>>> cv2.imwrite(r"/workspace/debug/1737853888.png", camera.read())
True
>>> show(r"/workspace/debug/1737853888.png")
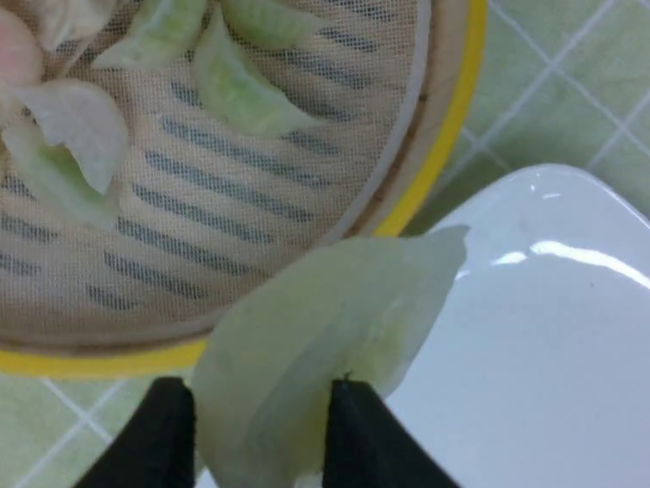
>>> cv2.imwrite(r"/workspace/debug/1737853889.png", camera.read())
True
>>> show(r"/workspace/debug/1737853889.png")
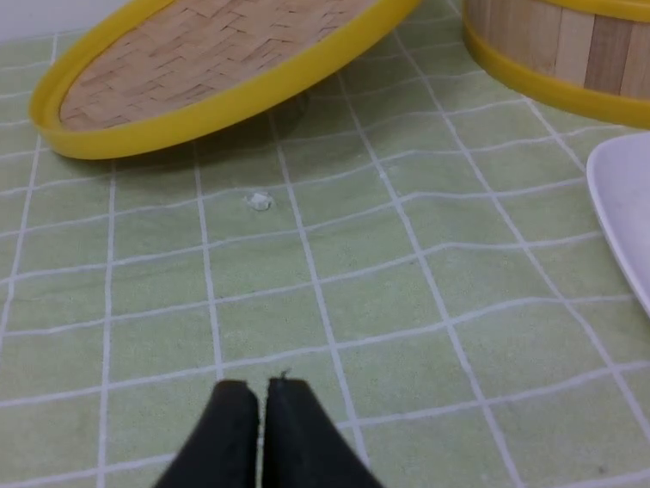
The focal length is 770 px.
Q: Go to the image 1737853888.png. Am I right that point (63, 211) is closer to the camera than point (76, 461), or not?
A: Yep.
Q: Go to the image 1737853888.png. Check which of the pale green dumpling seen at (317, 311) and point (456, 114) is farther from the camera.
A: Point (456, 114).
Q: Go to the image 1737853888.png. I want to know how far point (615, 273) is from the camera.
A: About 32.7 cm.
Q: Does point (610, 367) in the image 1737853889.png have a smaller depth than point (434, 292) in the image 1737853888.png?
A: Nope.
